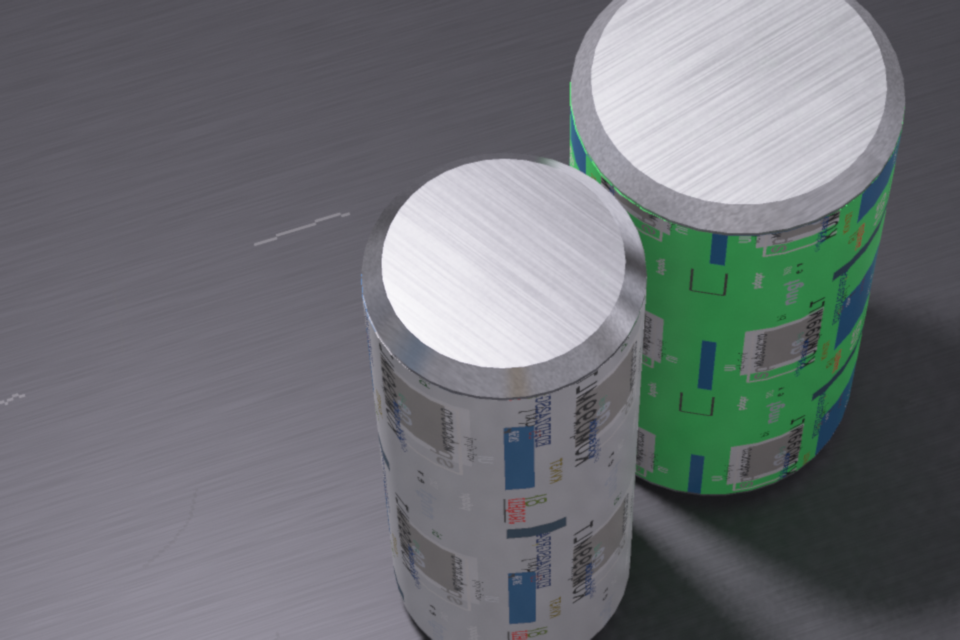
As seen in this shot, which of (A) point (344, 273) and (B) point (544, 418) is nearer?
(B) point (544, 418)

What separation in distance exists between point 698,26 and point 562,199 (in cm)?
5.7

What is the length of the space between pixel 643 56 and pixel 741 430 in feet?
0.32

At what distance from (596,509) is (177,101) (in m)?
0.19

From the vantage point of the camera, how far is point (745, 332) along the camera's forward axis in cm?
57.1

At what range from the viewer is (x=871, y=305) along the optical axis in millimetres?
665

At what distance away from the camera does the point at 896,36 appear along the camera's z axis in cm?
70.3

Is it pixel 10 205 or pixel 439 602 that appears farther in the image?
pixel 10 205

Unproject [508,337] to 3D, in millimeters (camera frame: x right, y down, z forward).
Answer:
(5, 3, 509)

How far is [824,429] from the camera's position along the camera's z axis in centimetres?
63.2

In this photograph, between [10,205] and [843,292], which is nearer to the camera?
[843,292]

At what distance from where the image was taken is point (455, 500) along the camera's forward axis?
21.58 inches

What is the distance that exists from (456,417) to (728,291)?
2.79 inches

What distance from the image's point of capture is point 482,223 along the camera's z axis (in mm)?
521

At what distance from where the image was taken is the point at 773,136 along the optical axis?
54.3 centimetres

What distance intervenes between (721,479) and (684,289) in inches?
3.25

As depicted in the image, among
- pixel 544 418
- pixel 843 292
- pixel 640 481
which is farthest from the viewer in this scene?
pixel 640 481

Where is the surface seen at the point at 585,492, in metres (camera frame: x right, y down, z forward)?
(0.021, 0.034, 0.552)

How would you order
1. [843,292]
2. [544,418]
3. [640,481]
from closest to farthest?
[544,418] < [843,292] < [640,481]

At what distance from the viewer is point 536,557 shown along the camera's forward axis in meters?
0.57

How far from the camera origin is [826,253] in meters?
0.55

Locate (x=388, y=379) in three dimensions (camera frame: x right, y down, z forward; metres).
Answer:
(-0.017, 0.011, 0.525)

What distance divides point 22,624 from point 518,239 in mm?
176
